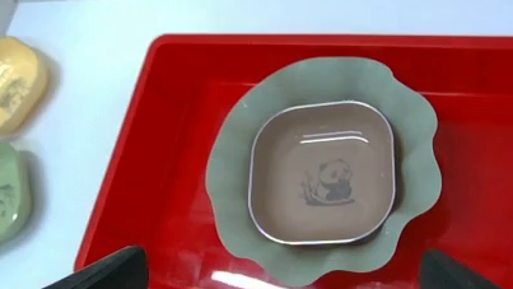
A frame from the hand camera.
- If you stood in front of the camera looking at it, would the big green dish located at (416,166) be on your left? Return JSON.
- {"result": "yes"}
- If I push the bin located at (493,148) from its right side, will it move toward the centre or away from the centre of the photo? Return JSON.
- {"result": "toward the centre"}
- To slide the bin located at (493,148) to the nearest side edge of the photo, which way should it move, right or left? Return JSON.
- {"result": "right"}
